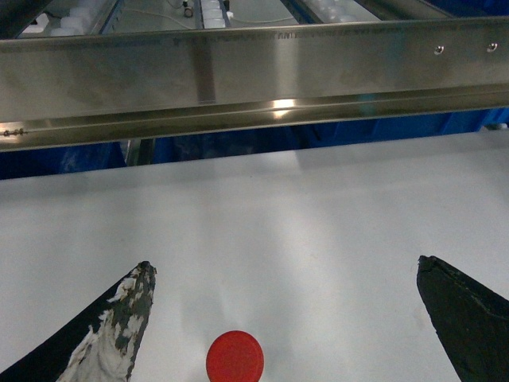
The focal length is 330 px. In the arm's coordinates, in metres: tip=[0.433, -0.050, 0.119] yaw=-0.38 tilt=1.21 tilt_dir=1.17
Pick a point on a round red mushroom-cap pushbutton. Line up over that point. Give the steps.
Round red mushroom-cap pushbutton: at (235, 354)
Spot straight below the gripper: (268, 365)
Error right in the image ≈ -0.021 m
Error up in the image ≈ 0.006 m
Image right, in the arm's axes = (cos(yaw), sin(yaw)) = (cos(-0.38), sin(-0.38)) = (0.929, -0.371)
Image up, in the arm's axes = (-sin(yaw), cos(yaw)) = (0.371, 0.929)
Move = error right × image right + error up × image up = -0.021 × (0.929, -0.371) + 0.006 × (0.371, 0.929) = (-0.017, 0.013) m
Target = tip + move = (0.433, -0.050) + (-0.017, 0.013) = (0.416, -0.037) m
Distance to move = √((-0.017)² + 0.013²) = 0.021 m
Lined up already (within 0.02 m)? 0.021 ≥ 0.02, so no
